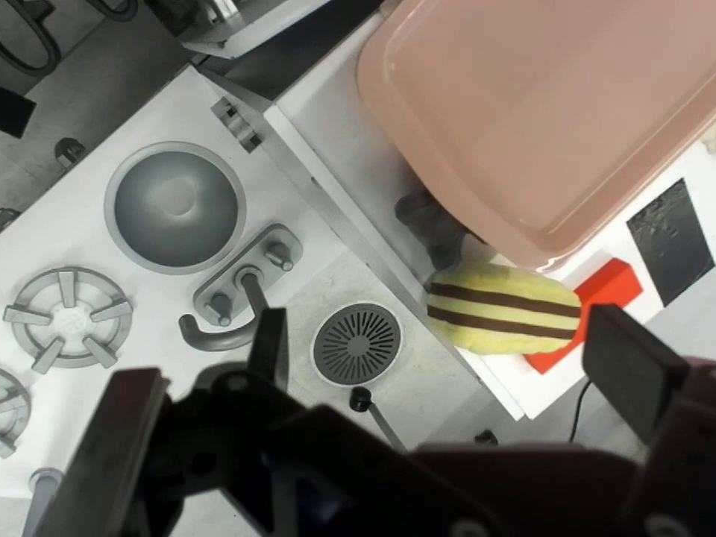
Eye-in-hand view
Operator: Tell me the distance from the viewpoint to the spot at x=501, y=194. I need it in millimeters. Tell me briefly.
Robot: Estimated at 256mm.
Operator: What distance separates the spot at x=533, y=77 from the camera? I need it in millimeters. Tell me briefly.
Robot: About 240mm from the camera.
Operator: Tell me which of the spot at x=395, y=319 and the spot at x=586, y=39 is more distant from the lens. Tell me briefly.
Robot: The more distant is the spot at x=395, y=319.
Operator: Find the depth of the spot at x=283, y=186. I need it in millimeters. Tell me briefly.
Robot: Looks like 665mm.
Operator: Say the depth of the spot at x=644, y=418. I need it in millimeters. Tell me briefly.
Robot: 137mm.
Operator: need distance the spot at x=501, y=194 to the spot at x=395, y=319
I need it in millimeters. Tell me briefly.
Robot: About 1057mm apart.
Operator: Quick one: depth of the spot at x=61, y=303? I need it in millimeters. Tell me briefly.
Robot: Roughly 627mm from the viewpoint.
